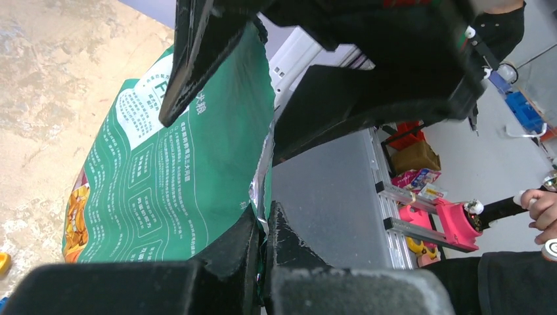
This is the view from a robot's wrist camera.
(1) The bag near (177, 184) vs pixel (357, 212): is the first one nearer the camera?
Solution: yes
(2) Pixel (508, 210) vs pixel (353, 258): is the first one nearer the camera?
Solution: no
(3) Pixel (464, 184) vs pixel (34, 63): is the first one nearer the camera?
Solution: no
